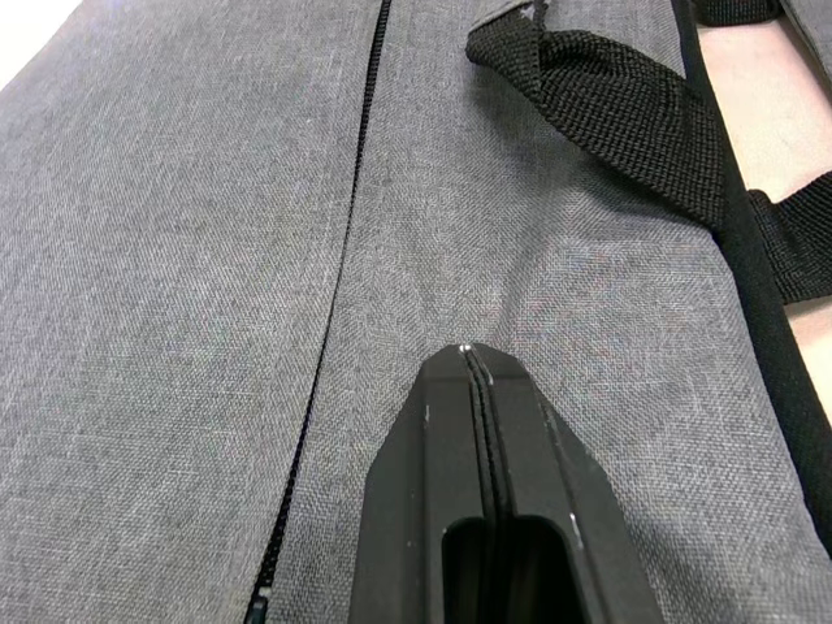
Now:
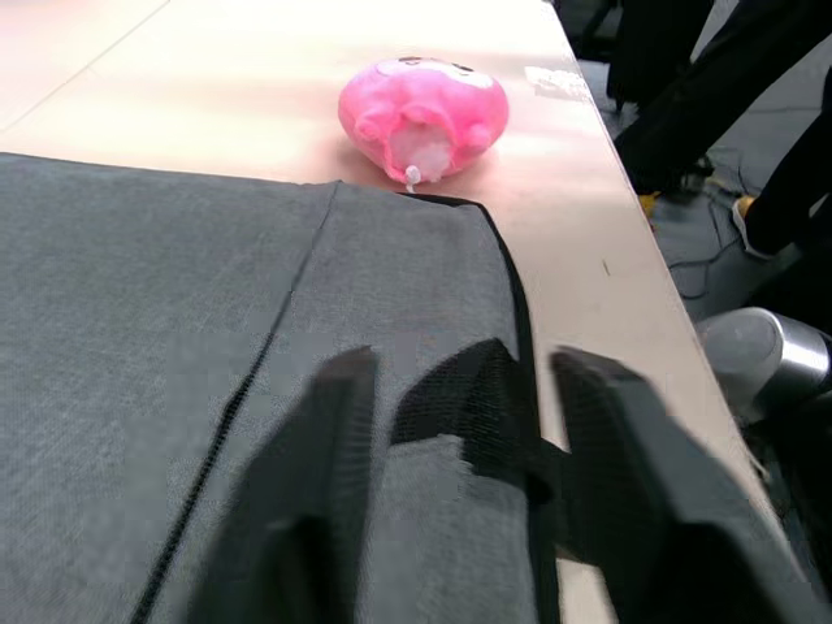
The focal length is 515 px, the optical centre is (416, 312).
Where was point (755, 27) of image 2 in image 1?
out of view
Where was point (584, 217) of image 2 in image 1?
out of view
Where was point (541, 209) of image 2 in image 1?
out of view
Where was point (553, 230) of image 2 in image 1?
out of view
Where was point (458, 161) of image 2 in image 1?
out of view
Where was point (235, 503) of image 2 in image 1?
on the gripper
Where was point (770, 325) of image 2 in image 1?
out of view
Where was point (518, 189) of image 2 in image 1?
out of view
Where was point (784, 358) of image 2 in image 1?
out of view
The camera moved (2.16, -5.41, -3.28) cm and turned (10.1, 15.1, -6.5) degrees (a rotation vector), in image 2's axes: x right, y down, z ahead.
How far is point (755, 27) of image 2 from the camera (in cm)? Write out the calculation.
In image 1: out of view, so can't triangulate
Depth by eye ≈ 90.1 cm
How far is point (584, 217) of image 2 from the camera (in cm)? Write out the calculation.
In image 1: out of view, so can't triangulate
Depth by eye ≈ 27.1 cm
